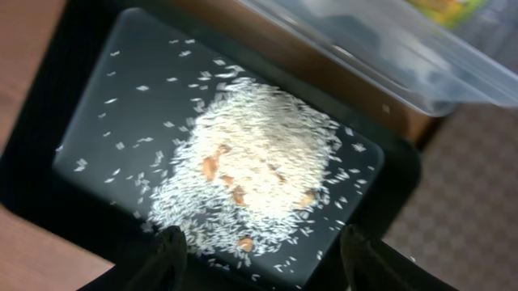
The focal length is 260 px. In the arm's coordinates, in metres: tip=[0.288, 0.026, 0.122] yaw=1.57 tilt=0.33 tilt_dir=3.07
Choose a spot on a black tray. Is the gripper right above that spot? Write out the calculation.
Black tray: pixel (60, 209)
Going straight down, the gripper lands at: (256, 167)
Error right in the image ~ -0.159 m
Error up in the image ~ -0.035 m
Image right, in the arm's axes = (cos(yaw), sin(yaw)) = (cos(1.57), sin(1.57)) = (0.001, 1.000)
Image up, in the arm's axes = (-sin(yaw), cos(yaw)) = (-1.000, 0.001)
Move = error right * image right + error up * image up = -0.159 * (0.001, 1.000) + (-0.035) * (-1.000, 0.001) = (0.035, -0.159) m
New position = tip + move = (0.288, 0.026) + (0.035, -0.159) = (0.323, -0.133) m
Distance to move = sqrt(0.035**2 + (-0.159)**2) = 0.163 m
Lined up (within 0.02 m)? 0.163 >= 0.02, so no
